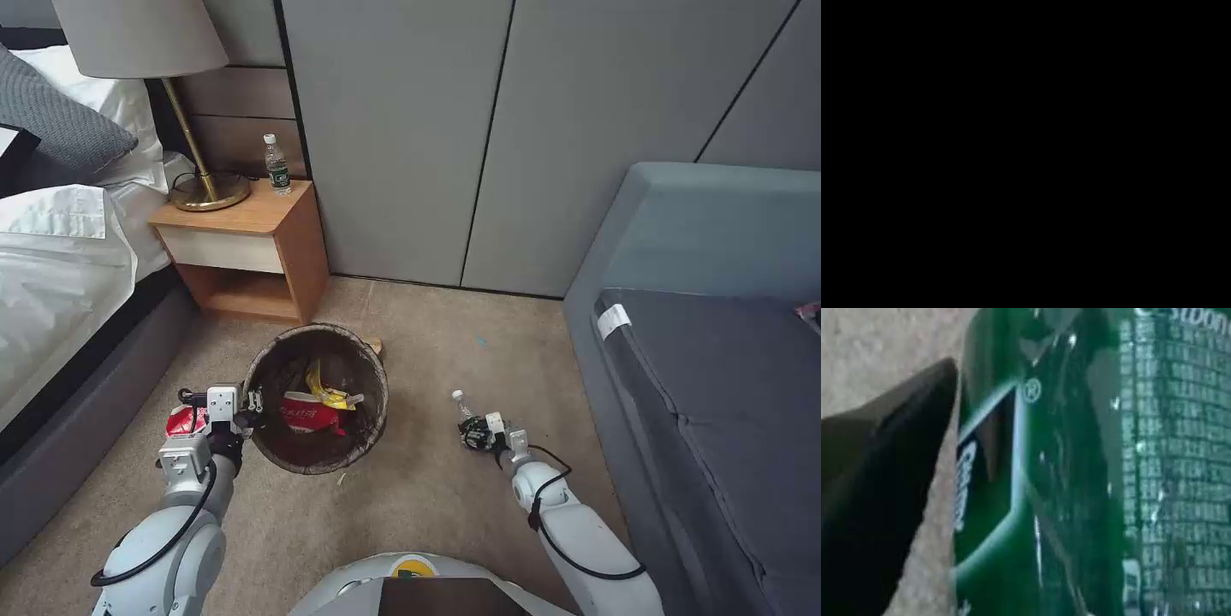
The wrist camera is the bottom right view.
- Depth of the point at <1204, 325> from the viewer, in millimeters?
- It's about 98 millimeters away.
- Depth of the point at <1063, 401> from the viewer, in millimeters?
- It's about 98 millimeters away.
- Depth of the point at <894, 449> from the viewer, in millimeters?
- It's about 100 millimeters away.
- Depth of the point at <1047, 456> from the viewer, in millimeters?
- It's about 97 millimeters away.
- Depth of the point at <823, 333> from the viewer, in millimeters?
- It's about 167 millimeters away.
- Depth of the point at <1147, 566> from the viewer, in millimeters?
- It's about 87 millimeters away.
